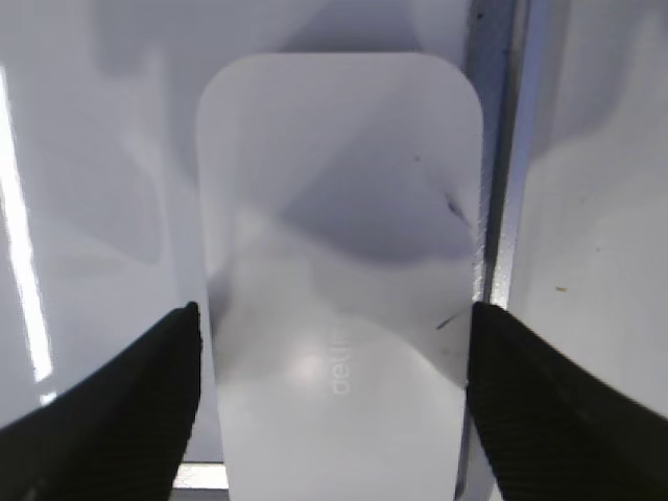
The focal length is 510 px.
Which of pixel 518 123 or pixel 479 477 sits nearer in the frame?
pixel 518 123

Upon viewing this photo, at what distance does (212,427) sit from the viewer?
16.9cm

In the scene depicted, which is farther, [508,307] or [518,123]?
[508,307]

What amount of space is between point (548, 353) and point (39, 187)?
5.33 inches

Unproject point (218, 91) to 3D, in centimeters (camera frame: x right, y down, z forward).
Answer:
(-2.5, -3.0, 10.9)

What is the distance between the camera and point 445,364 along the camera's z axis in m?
0.123

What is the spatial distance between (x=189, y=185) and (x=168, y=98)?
0.024m

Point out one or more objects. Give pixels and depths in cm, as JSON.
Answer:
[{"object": "eraser", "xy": [339, 261], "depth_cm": 11.4}]

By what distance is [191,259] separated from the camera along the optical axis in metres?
0.150

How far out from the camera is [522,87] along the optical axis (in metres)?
0.136

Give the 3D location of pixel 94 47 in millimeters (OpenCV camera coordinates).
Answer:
(-62, -47, 132)

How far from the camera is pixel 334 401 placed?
0.126 meters

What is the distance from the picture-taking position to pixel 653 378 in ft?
0.572

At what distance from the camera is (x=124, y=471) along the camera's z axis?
0.256 feet

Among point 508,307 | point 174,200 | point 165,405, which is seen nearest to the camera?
point 165,405

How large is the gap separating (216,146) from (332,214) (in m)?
0.029

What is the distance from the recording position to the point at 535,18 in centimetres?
13.1

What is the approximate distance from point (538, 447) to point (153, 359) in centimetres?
6.7
